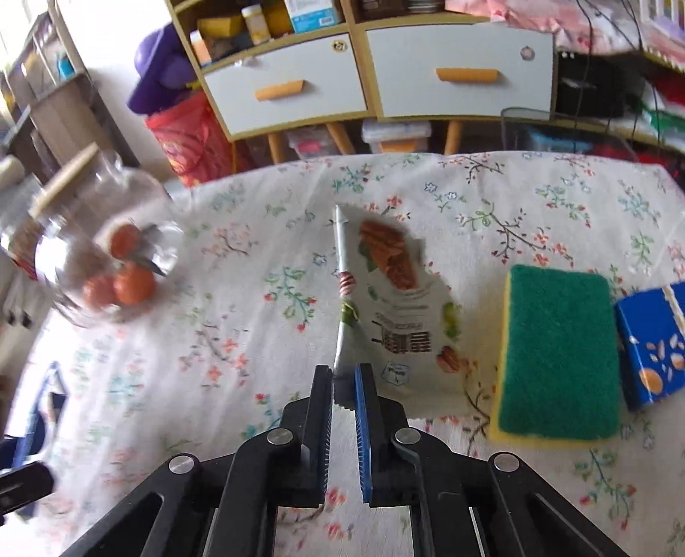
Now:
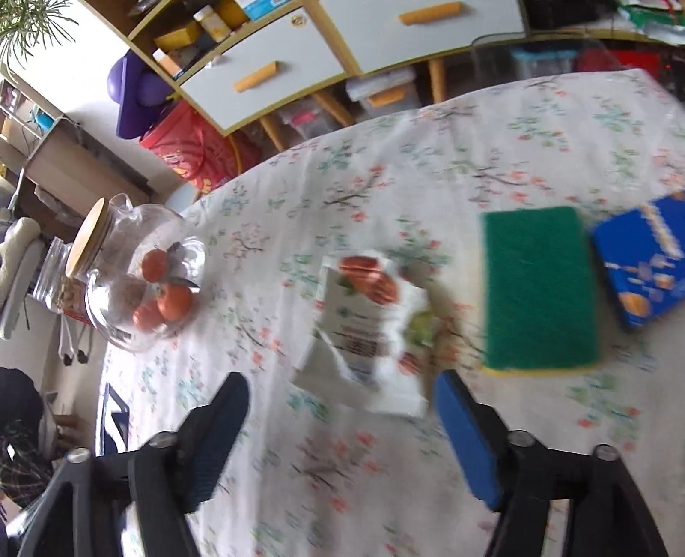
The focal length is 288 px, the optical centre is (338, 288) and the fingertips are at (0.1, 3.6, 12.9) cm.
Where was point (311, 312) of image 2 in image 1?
[291, 334]
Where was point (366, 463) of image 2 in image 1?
[324, 523]
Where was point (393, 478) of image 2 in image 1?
[354, 544]
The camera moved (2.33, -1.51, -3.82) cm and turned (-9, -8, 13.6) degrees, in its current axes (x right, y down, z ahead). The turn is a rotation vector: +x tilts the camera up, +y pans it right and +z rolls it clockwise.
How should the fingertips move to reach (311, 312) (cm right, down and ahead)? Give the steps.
In image 1: (291, 334)
Lens distortion: small
Without the rotation = (291, 334) rotated by (9, 8, -13.6) degrees = (338, 293)
Parallax in x = 338 - 311 = 27 px
Pixels from centre = 338 - 338 = 0 px
Depth = (focal length * move right - pixels from centre * move ahead) / parallax = (288 * 2.33 - 0 * (-3.82)) / 27 = (671.04 - 0) / 27 = 671.04 / 27 = 24.9 cm
Right of the camera = (x - centre x) * depth / focal length = (311 - 338) * 24.9 / 288 = -2.3 cm
Down from the camera = (y - centre y) * depth / focal length = (312 - 288) * 24.9 / 288 = 2.1 cm
Offset = (right, down, depth) - fingertips = (-2.3, 2.1, 24.9) - (0.1, 3.6, 12.9) = (-2.4, -1.5, 12.0) cm
Would the fingertips close on that exact spot? no
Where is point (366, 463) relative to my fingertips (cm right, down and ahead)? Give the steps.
In image 1: (324, 523)
Lens distortion: too large to triangulate
Depth: about 17.0 cm
Right of the camera: about 1.9 cm
Down from the camera: about 11.9 cm
Offset = (right, down, depth) - fingertips = (1.9, 11.9, 17.0) - (0.1, 3.6, 12.9) = (1.8, 8.3, 4.1) cm
Would the fingertips close on that exact spot? no
